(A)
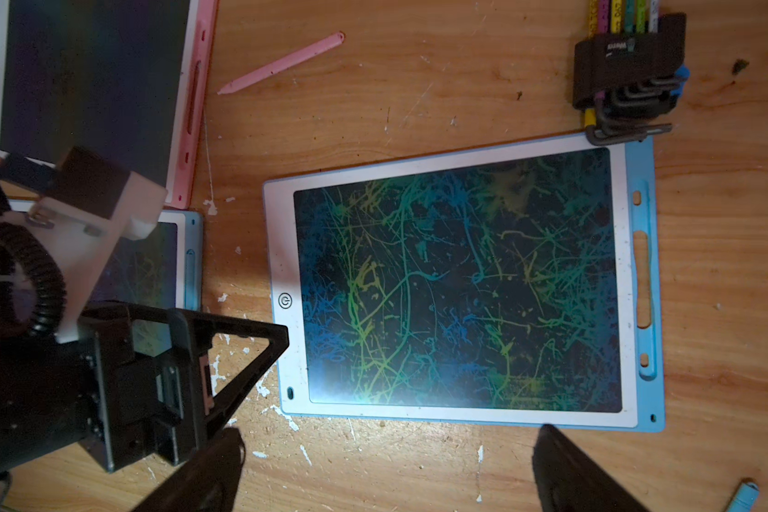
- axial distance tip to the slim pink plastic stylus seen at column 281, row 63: 0.239 meters
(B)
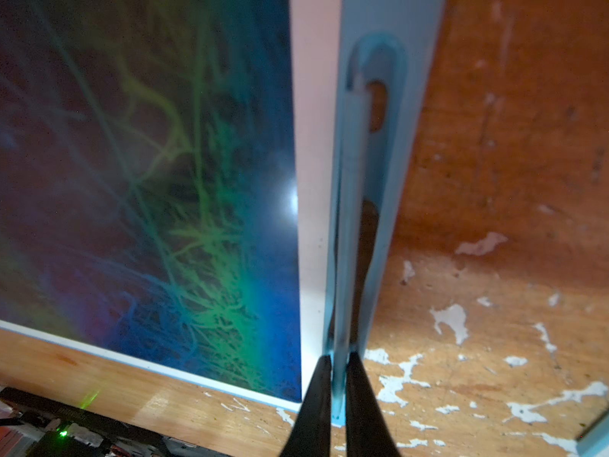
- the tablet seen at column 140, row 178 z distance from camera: 0.071 meters
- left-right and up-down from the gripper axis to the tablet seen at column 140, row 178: left by 0.056 meters, then up by 0.067 meters
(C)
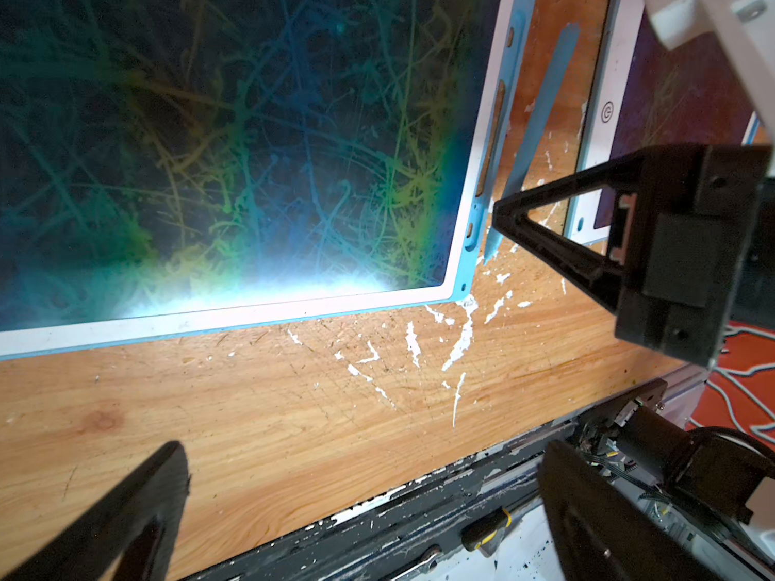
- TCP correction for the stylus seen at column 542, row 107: right by 0.110 meters, then up by 0.072 meters
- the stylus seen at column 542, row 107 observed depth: 0.211 meters
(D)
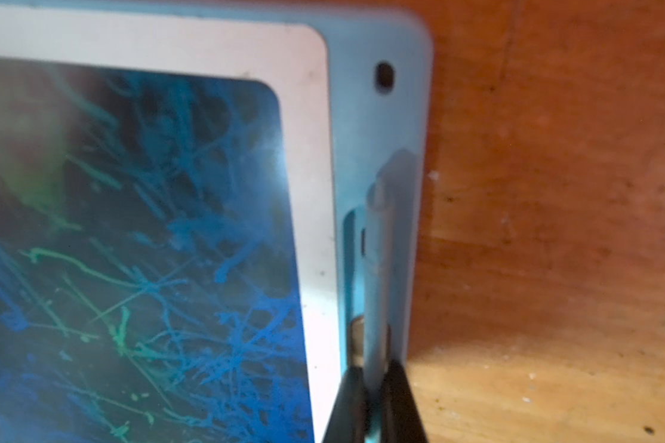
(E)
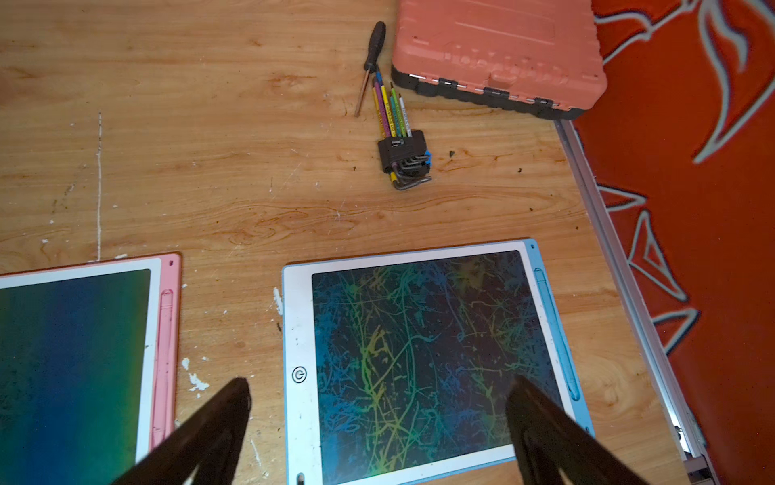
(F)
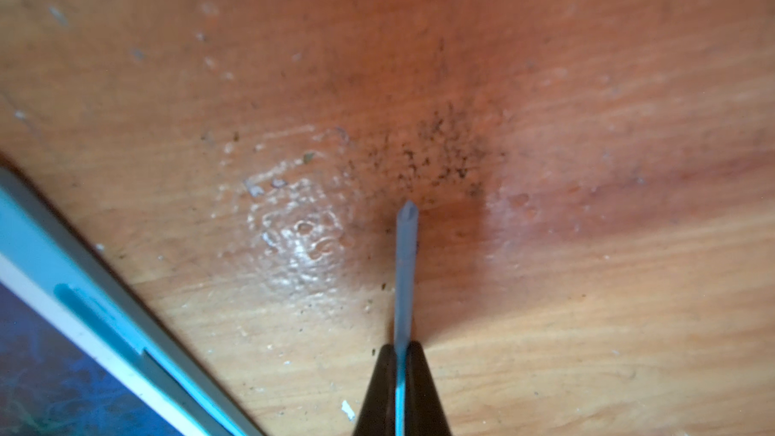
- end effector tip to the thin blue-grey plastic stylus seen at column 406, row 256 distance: 0.039 meters
